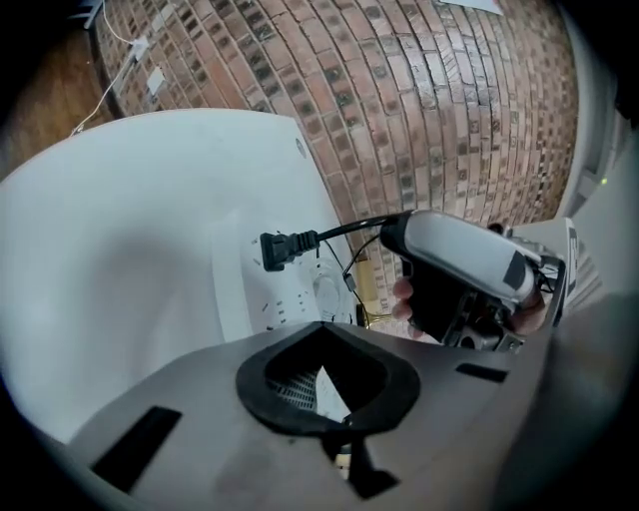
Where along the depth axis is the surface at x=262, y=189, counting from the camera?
16.1 centimeters
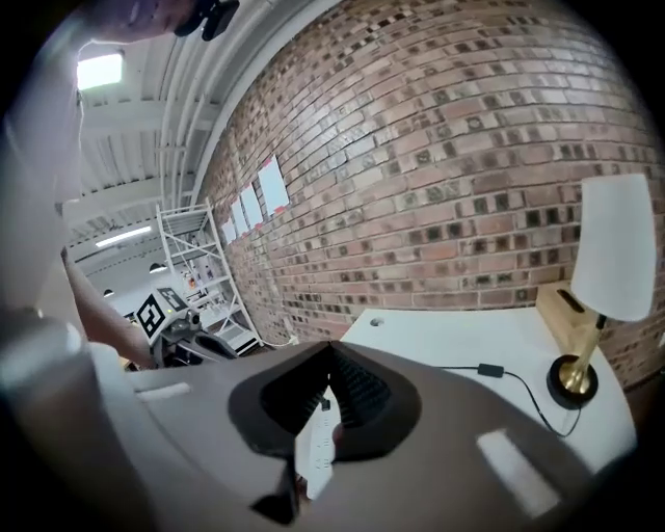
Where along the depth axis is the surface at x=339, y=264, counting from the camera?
72.3 centimeters
